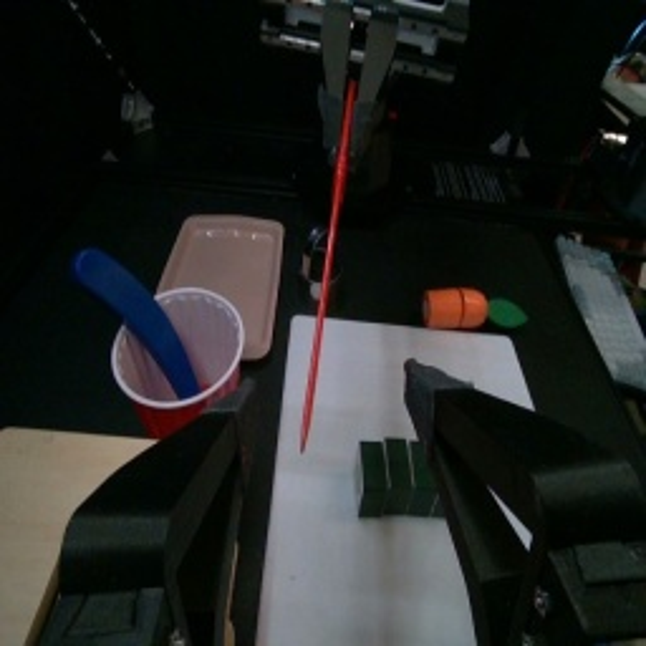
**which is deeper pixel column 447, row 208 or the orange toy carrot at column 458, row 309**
pixel column 447, row 208

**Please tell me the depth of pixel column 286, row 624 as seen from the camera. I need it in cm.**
31.1 cm

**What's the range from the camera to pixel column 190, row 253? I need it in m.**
0.599 m

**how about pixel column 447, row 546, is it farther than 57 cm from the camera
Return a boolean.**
false

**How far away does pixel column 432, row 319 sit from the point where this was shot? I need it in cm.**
52.2 cm

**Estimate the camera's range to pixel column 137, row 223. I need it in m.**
0.650 m

